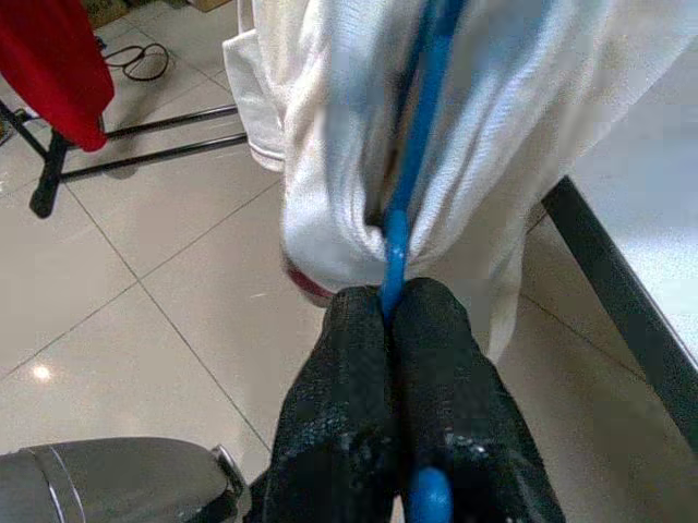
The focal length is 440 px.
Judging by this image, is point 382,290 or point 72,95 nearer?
point 382,290

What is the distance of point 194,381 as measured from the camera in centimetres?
85.1

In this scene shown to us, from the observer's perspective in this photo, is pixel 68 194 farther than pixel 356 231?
Yes

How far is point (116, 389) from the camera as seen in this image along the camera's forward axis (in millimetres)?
861

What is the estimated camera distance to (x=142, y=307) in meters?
0.950

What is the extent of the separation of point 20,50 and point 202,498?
86.8 centimetres

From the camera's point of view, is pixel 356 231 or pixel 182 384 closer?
pixel 356 231

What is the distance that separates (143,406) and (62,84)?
67.7cm

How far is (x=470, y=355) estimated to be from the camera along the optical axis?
67mm

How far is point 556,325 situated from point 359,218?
0.849m

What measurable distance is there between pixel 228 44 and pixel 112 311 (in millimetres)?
829

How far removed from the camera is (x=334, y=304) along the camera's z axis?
83 mm

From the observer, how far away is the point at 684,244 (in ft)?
0.743

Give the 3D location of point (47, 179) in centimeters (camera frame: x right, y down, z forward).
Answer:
(-77.8, -19.8, 115.9)

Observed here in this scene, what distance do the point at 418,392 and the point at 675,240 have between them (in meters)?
0.234

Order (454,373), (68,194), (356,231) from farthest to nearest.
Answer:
1. (68,194)
2. (356,231)
3. (454,373)

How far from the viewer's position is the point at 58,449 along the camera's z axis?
0.987ft

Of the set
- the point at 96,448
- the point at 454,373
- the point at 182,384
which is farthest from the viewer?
the point at 182,384

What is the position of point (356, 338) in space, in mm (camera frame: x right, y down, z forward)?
(2, 13, 70)

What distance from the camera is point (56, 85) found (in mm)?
898

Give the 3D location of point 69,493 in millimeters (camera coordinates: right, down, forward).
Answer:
(-173, 151, 280)

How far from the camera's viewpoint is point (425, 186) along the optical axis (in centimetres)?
9.0

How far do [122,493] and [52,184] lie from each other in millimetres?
1105
